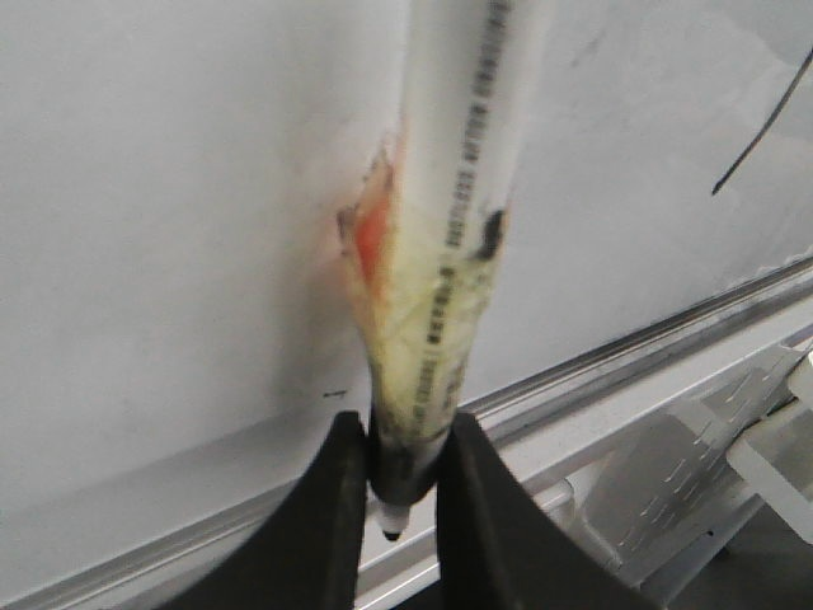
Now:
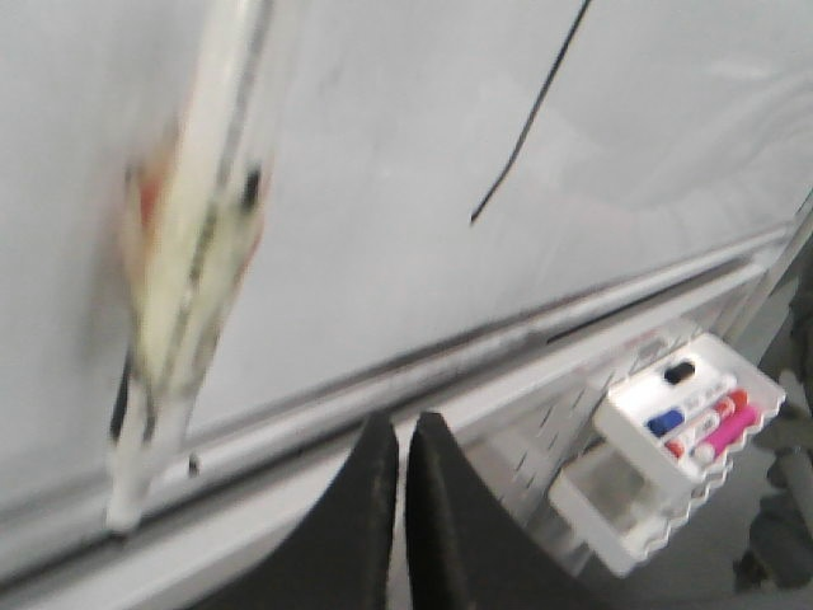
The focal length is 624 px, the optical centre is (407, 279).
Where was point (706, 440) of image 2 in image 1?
out of view
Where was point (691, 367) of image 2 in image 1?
out of view
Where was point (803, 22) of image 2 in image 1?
out of view
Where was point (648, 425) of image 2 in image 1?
out of view
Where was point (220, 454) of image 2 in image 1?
hidden
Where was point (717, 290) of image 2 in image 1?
out of view
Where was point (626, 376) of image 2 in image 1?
out of view
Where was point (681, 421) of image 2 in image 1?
out of view
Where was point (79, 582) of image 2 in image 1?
hidden
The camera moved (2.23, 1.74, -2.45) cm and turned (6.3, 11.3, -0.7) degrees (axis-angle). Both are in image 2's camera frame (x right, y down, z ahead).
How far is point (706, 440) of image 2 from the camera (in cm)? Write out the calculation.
Same point in image 1: out of view, so can't triangulate
Estimated depth ≈ 48.1 cm
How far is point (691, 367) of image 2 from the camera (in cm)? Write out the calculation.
Same point in image 1: out of view, so can't triangulate
Estimated depth ≈ 55.4 cm
